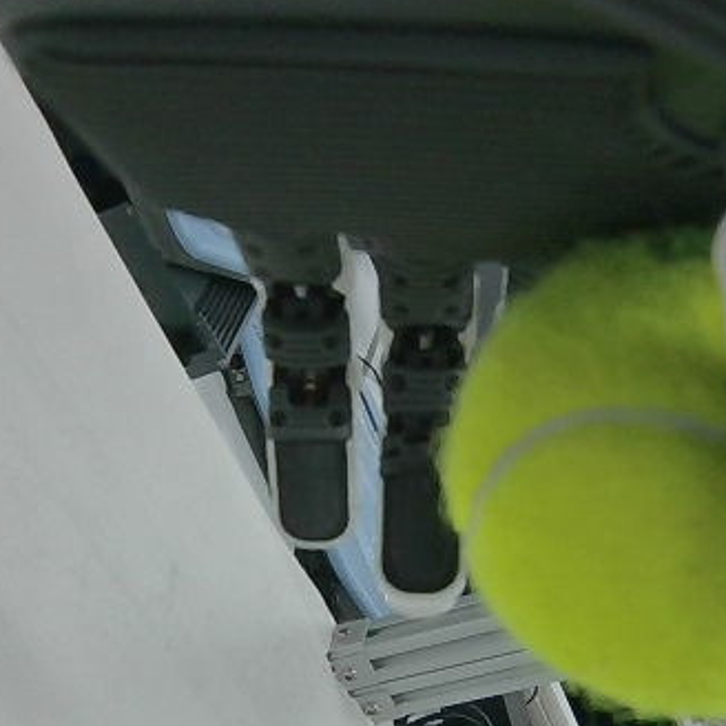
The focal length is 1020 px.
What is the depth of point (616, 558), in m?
0.100
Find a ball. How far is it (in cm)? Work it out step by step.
Pixel: (605, 476)
Opposite edges: (560, 259), (638, 714)
Apparent span = √((638 - 560)² + (714 - 259)²) = 462 px
Actual span ≈ 4.7 cm
Distance from the camera = focal length × actual span / apparent span = 1020 × 4.7 / 462 = 10.4 cm
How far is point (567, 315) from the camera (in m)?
0.096
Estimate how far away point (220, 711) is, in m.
0.517
